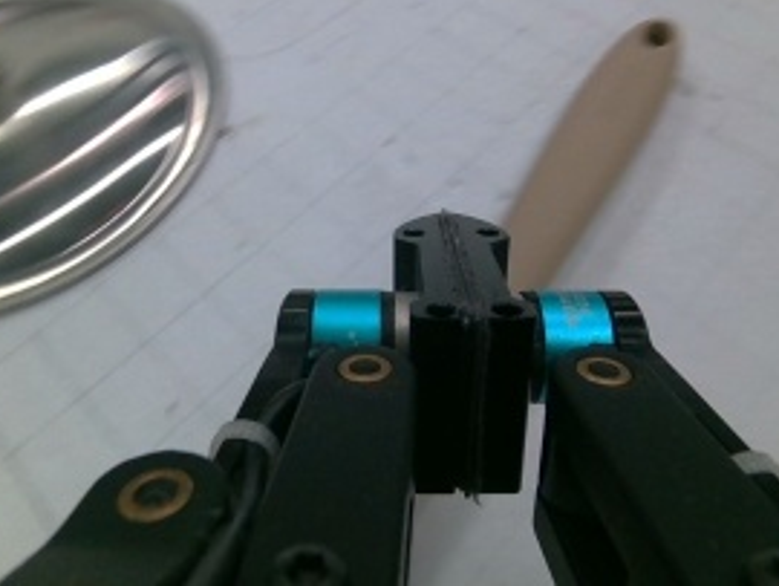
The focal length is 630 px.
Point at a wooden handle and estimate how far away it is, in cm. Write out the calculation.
Location: (615, 105)
Edges: (555, 131), (619, 171)
Size in pixels = √((619 − 555)² + (171 − 131)²) = 75 px
Real size ≈ 2.1 cm
Depth = focal length × real size ÷ size in pixels = 630 × 2.1 ÷ 75 = 17.6 cm
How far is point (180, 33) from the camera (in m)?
0.224
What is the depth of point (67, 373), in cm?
15.9
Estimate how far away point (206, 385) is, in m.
0.155
